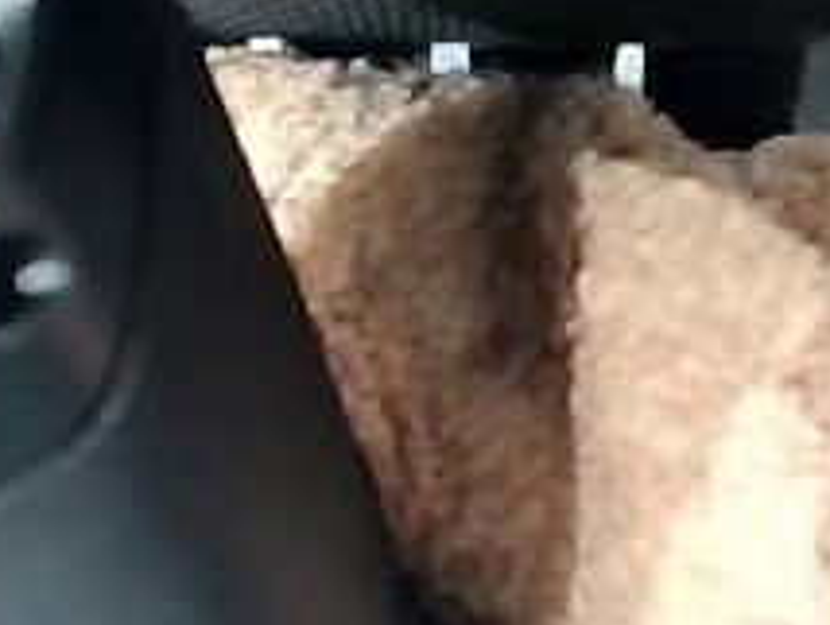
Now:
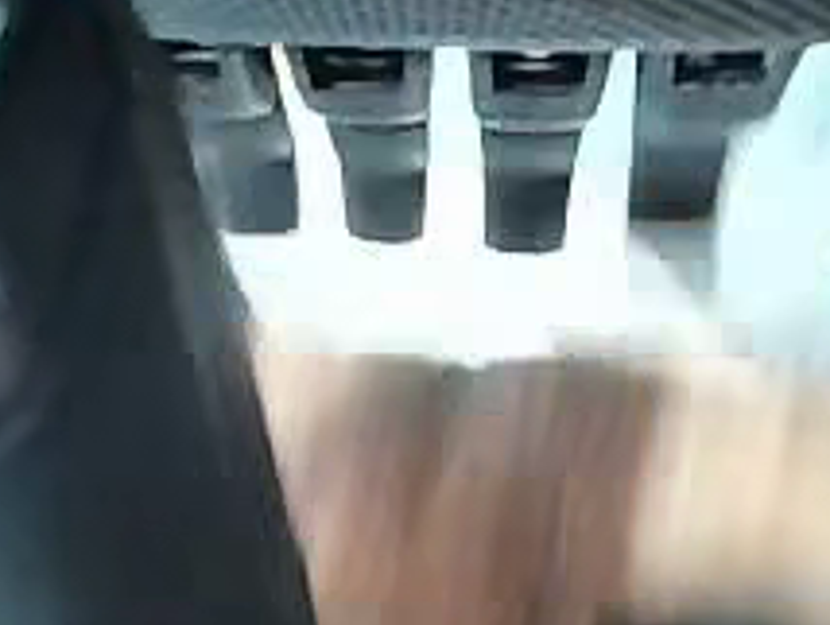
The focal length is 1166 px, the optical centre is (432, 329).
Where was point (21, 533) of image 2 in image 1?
on the gripper
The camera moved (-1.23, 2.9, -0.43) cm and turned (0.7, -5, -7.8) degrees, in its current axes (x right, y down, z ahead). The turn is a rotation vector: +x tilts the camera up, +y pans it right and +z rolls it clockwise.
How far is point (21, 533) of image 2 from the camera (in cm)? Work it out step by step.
In image 1: it moves with the camera, so can't triangulate
Depth by eye ~ 6.2 cm
